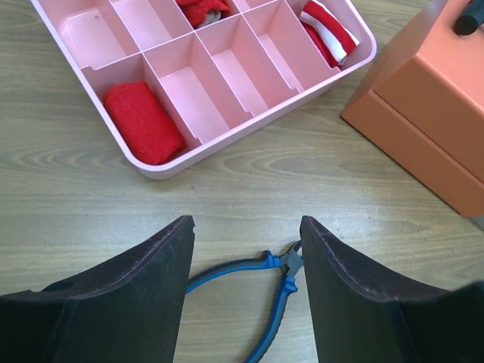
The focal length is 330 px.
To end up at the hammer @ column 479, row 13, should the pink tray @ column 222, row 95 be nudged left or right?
right
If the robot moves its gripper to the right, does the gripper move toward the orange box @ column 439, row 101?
yes
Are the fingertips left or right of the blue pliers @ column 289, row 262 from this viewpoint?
left
